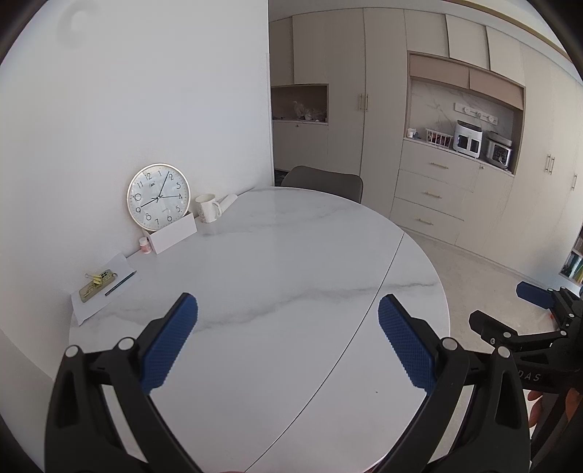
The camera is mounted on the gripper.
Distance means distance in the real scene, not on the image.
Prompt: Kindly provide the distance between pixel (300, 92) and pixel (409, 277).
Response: Estimated: 245.5 centimetres.

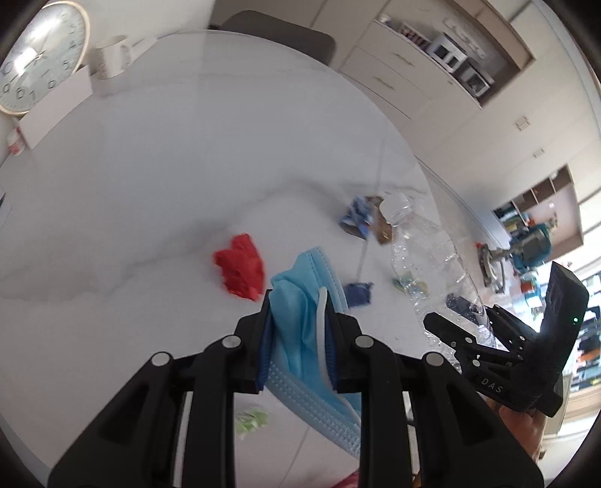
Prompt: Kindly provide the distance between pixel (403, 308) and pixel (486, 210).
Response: Estimated: 281.3 centimetres.

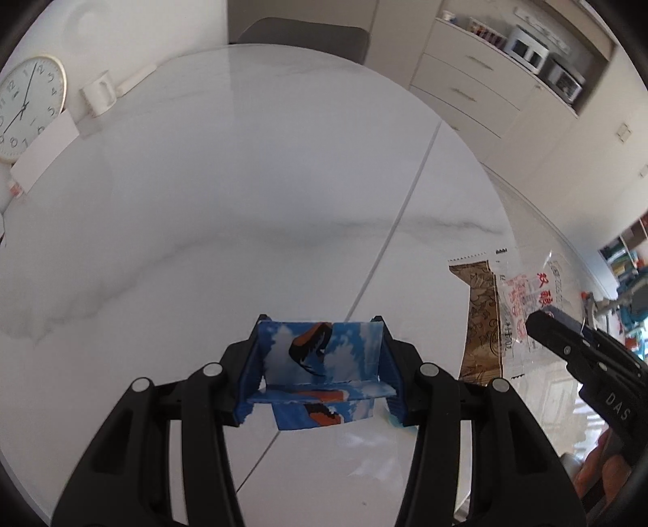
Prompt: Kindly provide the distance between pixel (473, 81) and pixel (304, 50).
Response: Estimated: 138.2 centimetres.

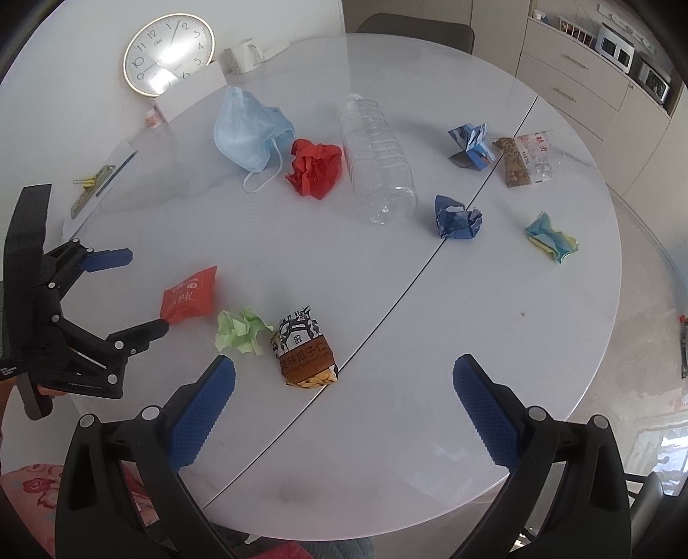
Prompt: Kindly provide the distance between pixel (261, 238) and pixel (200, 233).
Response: Estimated: 8.9 centimetres.

